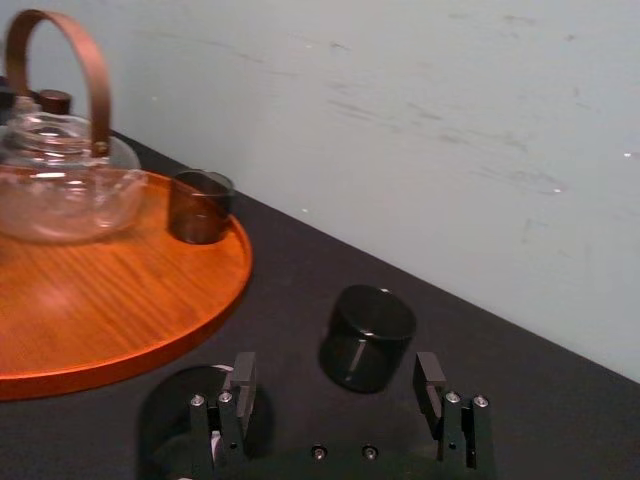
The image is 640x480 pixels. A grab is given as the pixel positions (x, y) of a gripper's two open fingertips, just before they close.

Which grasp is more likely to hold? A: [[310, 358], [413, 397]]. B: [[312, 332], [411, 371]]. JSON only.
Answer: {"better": "B", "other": "slips"}

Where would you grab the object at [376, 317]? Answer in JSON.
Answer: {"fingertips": [[318, 314], [416, 359]]}

